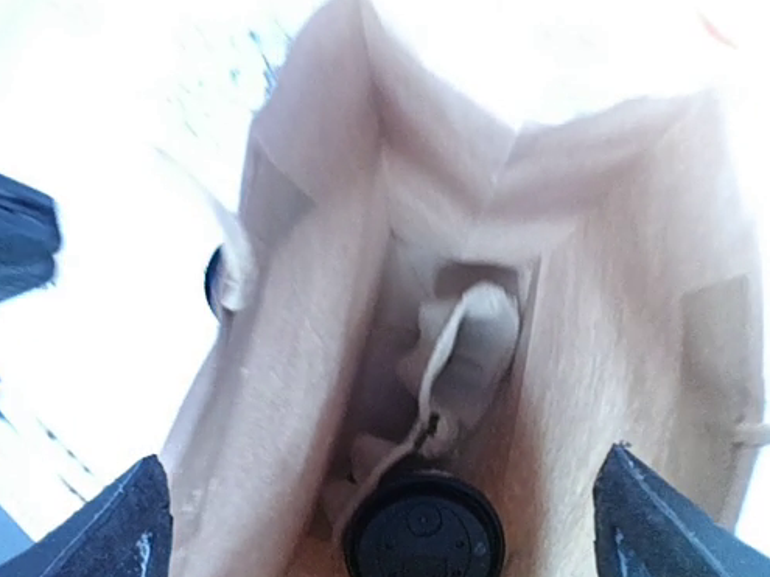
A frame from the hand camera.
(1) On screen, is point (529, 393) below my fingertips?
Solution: no
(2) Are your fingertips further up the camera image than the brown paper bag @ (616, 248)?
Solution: no
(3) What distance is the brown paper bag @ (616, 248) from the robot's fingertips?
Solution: 15.4 centimetres
